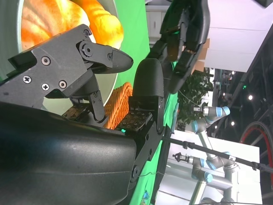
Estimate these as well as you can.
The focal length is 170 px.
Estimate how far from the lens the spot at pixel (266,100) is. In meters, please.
3.539 m
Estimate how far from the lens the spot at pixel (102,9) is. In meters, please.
0.221 m
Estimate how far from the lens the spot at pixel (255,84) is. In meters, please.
4.032 m
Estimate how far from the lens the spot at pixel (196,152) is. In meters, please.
1.771 m
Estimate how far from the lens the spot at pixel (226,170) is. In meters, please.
1.510 m
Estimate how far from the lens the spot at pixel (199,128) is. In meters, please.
1.548 m
